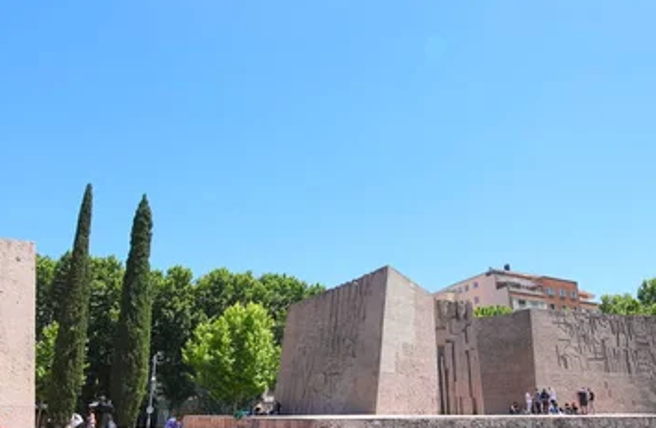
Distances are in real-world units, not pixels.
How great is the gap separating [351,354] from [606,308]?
95.9 feet

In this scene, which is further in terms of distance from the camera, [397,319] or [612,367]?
[612,367]

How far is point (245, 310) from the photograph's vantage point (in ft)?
99.7

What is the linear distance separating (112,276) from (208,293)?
17.9ft

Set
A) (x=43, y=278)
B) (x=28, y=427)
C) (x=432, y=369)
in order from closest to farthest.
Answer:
(x=28, y=427) → (x=432, y=369) → (x=43, y=278)

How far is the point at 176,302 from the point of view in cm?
3389

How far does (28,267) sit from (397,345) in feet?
28.5

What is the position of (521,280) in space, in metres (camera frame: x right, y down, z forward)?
(18.85, 6.60, 60.30)

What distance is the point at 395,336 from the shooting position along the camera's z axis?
1560 cm

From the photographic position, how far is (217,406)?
122 feet

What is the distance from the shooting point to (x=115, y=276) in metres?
31.9

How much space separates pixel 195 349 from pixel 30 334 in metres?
18.7

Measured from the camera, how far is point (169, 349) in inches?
1329

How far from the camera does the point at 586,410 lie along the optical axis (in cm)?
2068

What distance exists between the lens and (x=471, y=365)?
18872 millimetres

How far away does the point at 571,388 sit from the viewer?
2143 centimetres

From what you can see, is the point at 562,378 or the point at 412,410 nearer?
the point at 412,410

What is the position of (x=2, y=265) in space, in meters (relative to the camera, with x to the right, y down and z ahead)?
(-6.37, 1.04, 12.15)

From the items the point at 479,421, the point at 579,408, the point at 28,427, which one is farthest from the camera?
the point at 579,408

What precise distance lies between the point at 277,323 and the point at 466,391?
1808 centimetres

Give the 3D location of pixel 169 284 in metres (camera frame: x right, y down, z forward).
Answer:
(-8.75, 3.95, 34.20)

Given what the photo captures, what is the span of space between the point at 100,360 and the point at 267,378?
8.30 m

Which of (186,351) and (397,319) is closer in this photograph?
(397,319)
